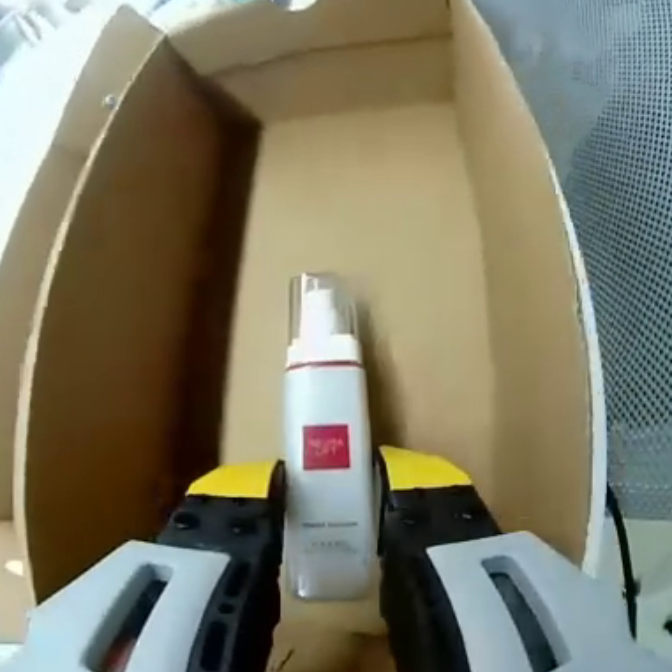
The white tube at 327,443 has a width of 26 millimetres.
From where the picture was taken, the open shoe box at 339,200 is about 192 millimetres away.
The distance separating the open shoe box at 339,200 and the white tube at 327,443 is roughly 127 millimetres.
